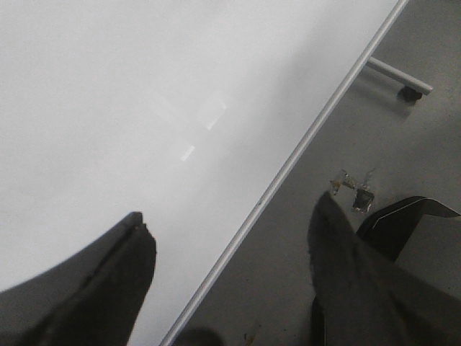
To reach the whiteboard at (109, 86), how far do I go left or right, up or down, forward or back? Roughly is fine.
Left 0.10 meters / up 0.02 meters / forward 0.21 meters.
